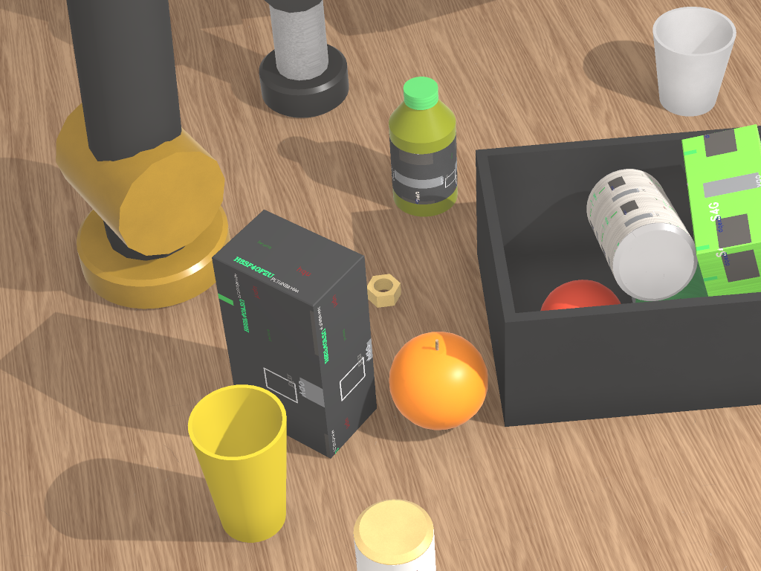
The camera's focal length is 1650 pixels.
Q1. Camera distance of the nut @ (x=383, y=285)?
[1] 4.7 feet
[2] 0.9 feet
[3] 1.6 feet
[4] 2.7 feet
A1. [1]

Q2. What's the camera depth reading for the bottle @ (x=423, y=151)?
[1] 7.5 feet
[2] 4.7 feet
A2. [2]

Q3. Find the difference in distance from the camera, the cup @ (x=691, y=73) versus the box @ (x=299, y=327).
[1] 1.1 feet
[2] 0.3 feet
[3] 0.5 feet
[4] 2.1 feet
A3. [1]

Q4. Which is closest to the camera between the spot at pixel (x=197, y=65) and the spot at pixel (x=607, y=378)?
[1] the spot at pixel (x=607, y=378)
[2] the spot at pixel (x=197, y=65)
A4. [1]

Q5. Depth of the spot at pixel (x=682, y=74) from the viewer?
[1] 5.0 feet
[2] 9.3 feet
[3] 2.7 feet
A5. [1]

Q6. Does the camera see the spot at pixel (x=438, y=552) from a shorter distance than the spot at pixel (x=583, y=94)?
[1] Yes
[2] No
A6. [1]

